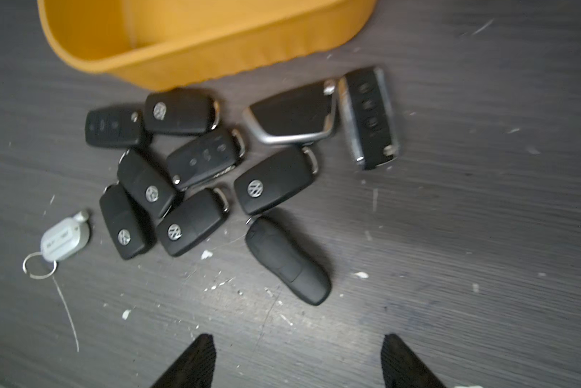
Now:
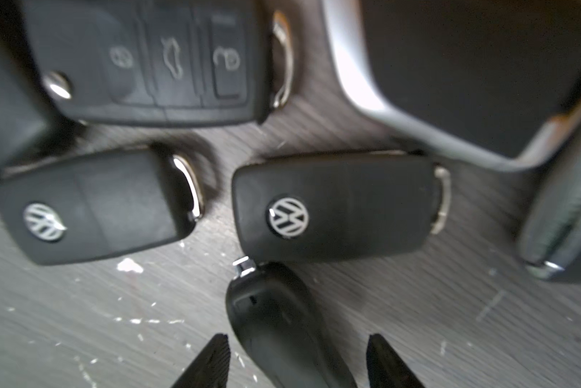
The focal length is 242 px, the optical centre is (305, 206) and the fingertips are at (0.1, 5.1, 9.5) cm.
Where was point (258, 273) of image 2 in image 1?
[254, 221]
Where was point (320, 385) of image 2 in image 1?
[297, 265]
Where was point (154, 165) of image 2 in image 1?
[207, 193]
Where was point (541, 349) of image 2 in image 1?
[420, 212]
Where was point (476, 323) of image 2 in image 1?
[374, 212]
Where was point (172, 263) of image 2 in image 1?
[223, 244]
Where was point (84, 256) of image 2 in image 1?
[188, 242]
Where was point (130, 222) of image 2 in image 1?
[203, 220]
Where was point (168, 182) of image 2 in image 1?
[213, 198]
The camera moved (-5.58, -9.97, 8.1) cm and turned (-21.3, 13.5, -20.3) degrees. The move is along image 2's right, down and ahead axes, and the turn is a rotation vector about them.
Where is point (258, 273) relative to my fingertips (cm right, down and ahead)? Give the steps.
In image 1: (254, 221)
Lens distortion: small
With the camera's turn undone = (254, 221) rotated by (21.3, -13.5, 20.3) degrees = (200, 94)
Parallax in y = 94 - 273 = -179 px
Pixels from centre = 94 - 206 = -112 px
Depth = (focal length · move down - pixels from centre · move ahead) / parallax = (242 · (-9.97) - (-112) · 8.1) / (-179) = (-2412.74 - (-907.2)) / (-179) = -1505.54 / (-179) = 8.4 cm
Right of the camera = (x - centre x) · depth / focal length = (258 - 305) · 8.4 / 242 = -1.6 cm
Down from the camera = (y - centre y) · depth / focal length = (273 - 206) · 8.4 / 242 = 2.3 cm
Offset = (right, down, depth) - fingertips = (-1.6, 2.3, 8.4) - (0.1, 5.1, 9.5) = (-1.7, -2.8, -1.1) cm
Between the fingers? no
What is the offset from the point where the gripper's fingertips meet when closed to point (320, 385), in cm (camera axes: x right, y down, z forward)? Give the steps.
In image 1: (297, 265)
Lens distortion: small
With the camera's turn undone = (297, 265) rotated by (21.3, -13.5, 20.3) degrees = (235, 159)
Parallax in y = 159 - 385 = -226 px
Pixels from centre = 159 - 206 = -47 px
Depth = (focal length · move down - pixels from centre · move ahead) / parallax = (242 · (-9.97) - (-47) · 8.1) / (-226) = (-2412.74 - (-380.7)) / (-226) = -2032.04 / (-226) = 9.0 cm
Right of the camera ≈ 0.6 cm
Down from the camera ≈ 6.2 cm
Offset = (right, down, depth) - fingertips = (0.6, 6.2, 9.0) - (0.1, 5.1, 9.5) = (0.5, 1.1, -0.5) cm
Between the fingers? yes
